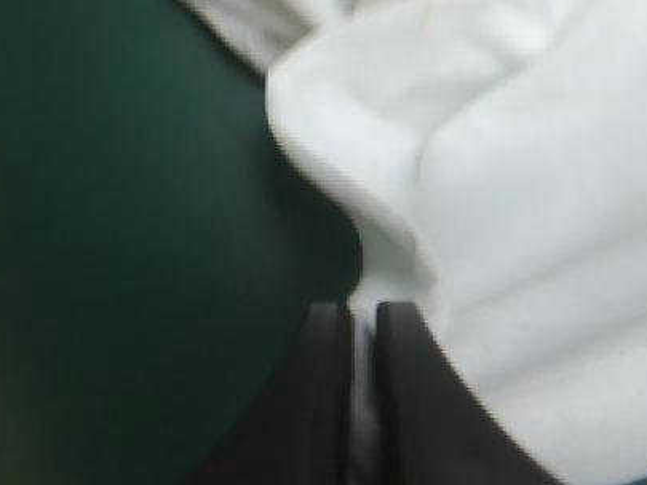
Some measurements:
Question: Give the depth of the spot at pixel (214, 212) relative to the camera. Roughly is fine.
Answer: 33 cm.

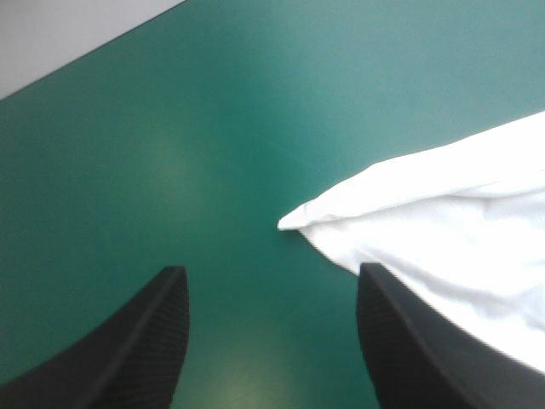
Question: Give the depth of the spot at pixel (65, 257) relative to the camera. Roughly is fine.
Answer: 43 cm.

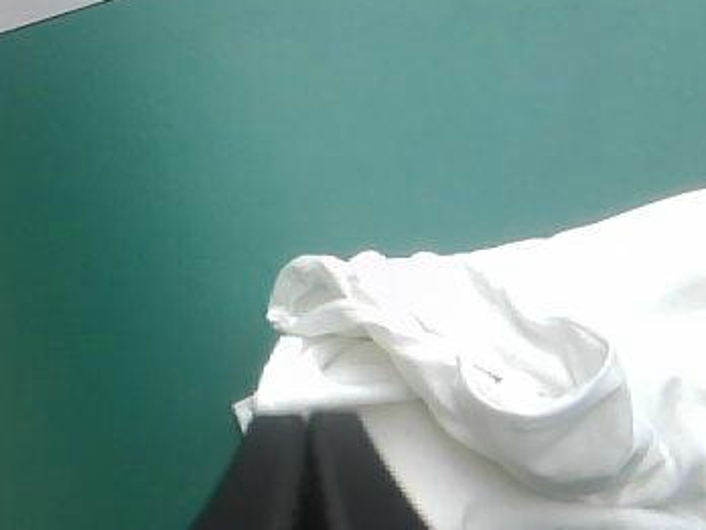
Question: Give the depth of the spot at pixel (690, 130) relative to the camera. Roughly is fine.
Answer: 58 cm.

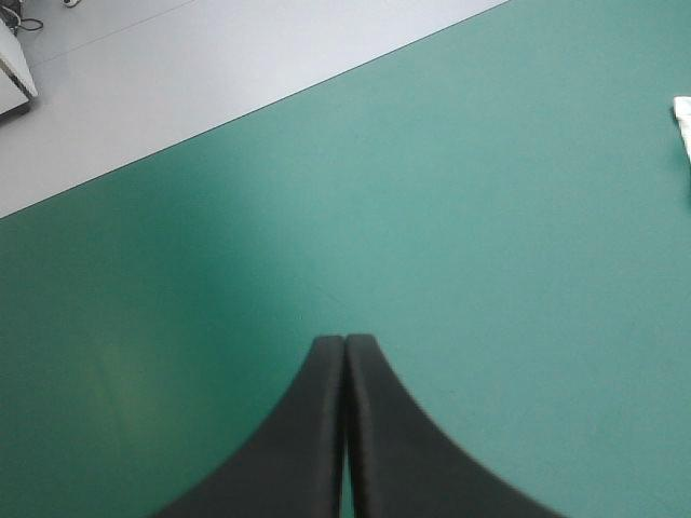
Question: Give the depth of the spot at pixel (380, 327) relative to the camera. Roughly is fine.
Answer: 50 cm.

